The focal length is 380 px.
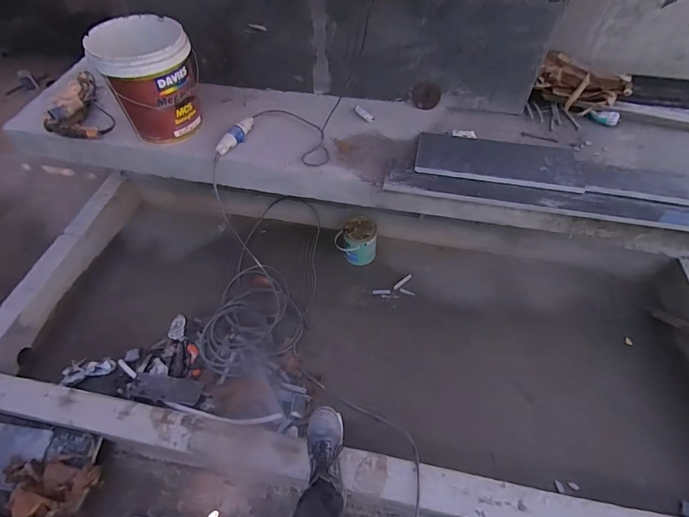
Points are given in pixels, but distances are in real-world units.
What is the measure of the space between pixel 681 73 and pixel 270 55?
1531 mm

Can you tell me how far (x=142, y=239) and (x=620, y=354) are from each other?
8.136 ft

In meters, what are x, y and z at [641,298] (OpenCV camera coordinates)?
(1.383, 0.187, 1.755)

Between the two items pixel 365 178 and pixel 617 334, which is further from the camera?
pixel 617 334

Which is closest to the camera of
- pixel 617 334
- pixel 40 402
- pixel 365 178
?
pixel 365 178

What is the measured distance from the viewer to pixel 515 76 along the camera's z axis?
1.278 m

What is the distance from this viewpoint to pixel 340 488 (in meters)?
1.112

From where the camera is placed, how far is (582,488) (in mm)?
1366

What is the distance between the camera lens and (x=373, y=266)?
6.328 feet

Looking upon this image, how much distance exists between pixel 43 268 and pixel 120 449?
2.957ft

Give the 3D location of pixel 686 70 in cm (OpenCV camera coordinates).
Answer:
(125.4, -68.9, 138.3)

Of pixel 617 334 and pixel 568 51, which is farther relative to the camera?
pixel 617 334

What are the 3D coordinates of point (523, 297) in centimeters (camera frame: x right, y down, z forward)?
(91.1, 19.6, 191.8)

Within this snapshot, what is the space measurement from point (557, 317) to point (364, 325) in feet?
3.179

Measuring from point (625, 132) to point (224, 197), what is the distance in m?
1.714

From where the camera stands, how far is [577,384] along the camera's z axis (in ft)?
5.571

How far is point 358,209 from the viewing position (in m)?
1.916

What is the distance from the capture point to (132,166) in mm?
1490

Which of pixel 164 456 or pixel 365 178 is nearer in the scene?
pixel 365 178

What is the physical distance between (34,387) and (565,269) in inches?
91.94

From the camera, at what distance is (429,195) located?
3.971 ft

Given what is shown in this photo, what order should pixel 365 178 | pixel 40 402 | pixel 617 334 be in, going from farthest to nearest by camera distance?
1. pixel 617 334
2. pixel 40 402
3. pixel 365 178

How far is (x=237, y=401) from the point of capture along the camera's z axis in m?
1.533
